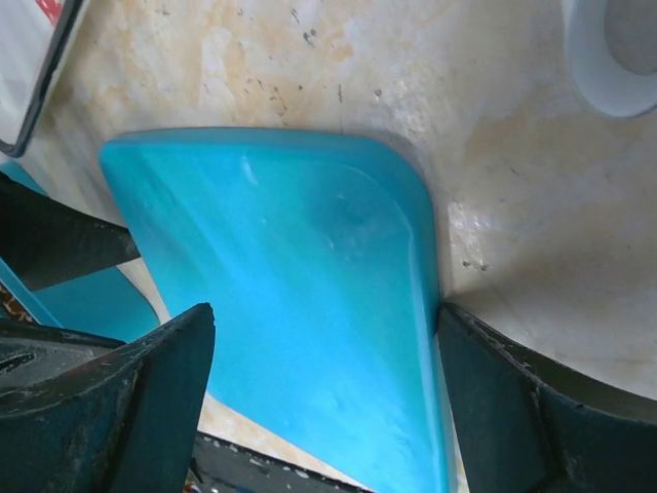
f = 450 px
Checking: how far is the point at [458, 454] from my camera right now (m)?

0.183 metres

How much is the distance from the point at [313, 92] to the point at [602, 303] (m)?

0.101 metres

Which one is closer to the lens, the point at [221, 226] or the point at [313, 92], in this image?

the point at [313, 92]

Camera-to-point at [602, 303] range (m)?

0.113 metres

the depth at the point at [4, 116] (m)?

0.294 metres

